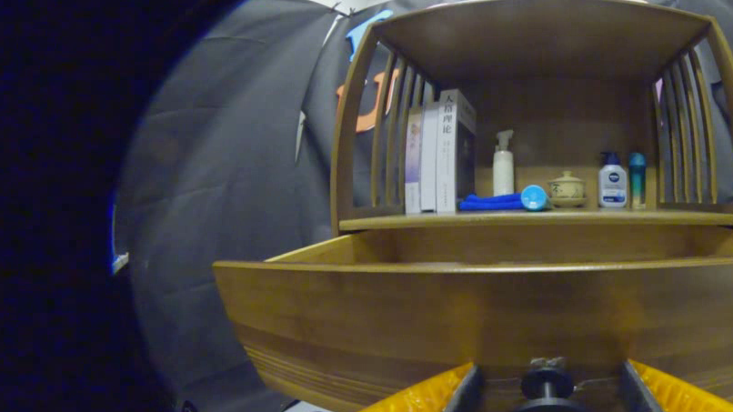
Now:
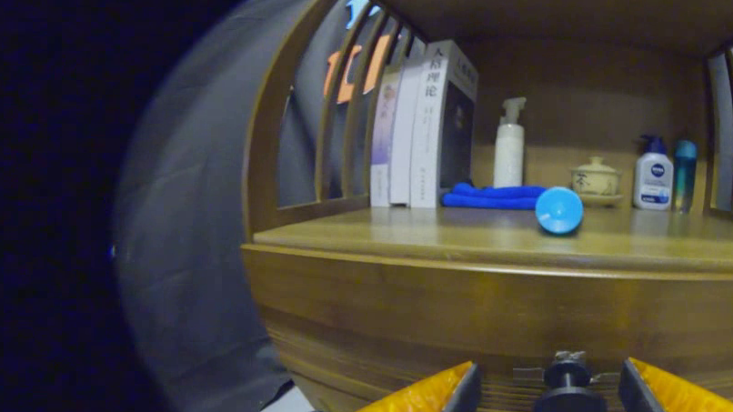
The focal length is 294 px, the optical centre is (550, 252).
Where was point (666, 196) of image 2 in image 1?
[622, 196]
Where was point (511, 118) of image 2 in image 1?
[503, 146]
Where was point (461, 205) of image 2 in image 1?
[472, 208]
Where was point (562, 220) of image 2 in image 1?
[536, 204]
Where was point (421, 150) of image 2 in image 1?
[443, 171]
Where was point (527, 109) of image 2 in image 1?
[514, 138]
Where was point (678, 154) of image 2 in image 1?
[631, 163]
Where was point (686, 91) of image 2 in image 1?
[635, 113]
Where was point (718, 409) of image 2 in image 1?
on the gripper
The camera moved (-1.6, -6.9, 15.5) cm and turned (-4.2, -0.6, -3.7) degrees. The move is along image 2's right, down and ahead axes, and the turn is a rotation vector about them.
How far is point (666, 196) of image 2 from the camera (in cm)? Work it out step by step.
Same point in image 1: (622, 196)
Lens distortion: too large to triangulate
Depth ≈ 44.4 cm
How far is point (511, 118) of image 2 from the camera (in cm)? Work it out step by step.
Same point in image 1: (503, 146)
Lens distortion: too large to triangulate
Depth ≈ 41.9 cm
